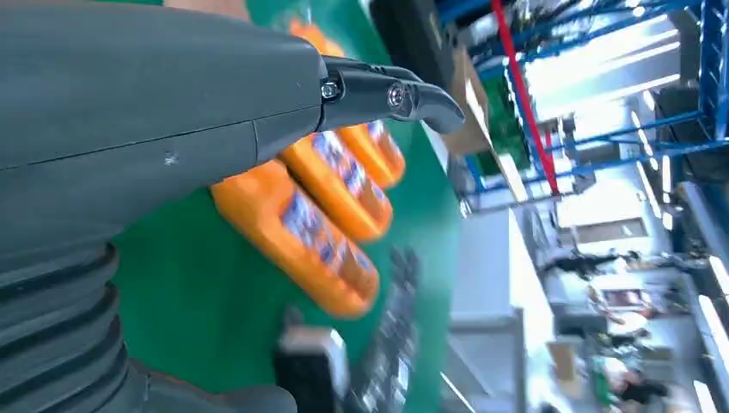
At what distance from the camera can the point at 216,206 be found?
1.209ft

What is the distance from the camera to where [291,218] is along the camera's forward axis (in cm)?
37.5

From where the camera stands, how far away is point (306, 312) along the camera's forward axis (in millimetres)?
446

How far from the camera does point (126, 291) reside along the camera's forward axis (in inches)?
11.18

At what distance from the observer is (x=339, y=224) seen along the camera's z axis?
19.48 inches
